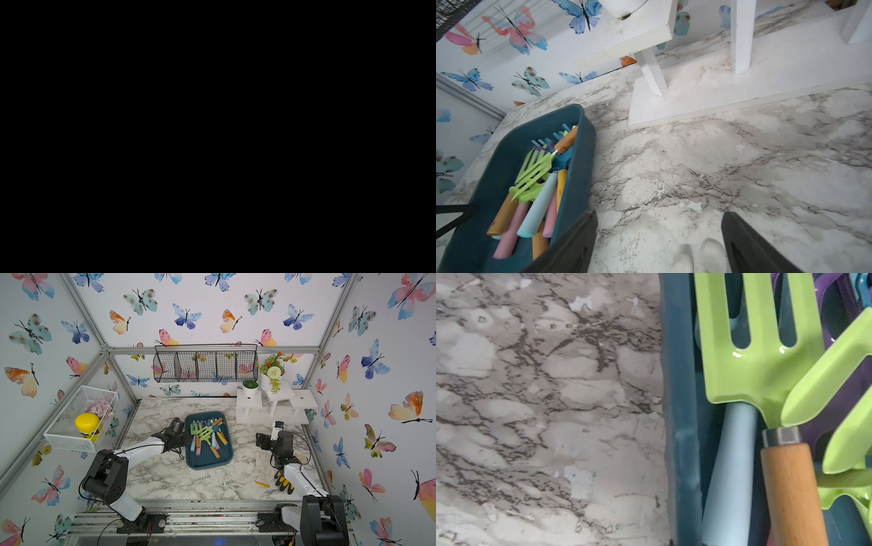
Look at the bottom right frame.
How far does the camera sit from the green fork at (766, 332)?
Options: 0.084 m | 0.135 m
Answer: 0.135 m
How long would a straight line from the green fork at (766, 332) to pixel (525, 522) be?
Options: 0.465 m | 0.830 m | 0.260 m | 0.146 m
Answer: 0.146 m
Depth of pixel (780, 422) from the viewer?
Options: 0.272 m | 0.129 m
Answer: 0.129 m
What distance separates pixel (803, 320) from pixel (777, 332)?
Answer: 0.013 m.
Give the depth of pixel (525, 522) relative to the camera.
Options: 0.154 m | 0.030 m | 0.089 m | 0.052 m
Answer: 0.154 m
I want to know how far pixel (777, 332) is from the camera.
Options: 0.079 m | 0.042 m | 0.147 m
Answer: 0.147 m
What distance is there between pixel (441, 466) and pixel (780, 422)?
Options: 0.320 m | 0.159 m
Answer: 0.159 m
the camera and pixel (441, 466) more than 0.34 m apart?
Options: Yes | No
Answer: No
